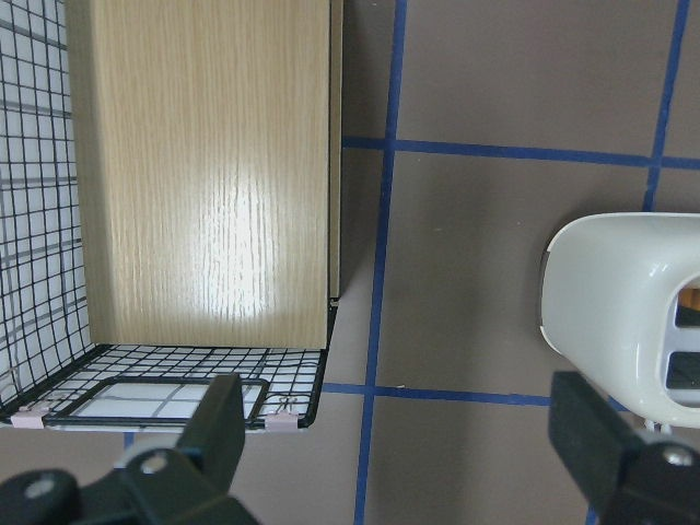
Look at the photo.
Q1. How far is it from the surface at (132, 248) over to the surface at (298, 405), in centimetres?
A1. 19 centimetres

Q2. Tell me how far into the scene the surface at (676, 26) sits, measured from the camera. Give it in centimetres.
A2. 45 centimetres

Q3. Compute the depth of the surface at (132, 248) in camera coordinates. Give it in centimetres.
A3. 41 centimetres

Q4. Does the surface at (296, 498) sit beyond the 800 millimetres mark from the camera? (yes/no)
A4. No

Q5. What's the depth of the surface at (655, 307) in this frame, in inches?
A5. 12 inches

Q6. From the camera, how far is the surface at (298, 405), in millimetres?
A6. 341 millimetres

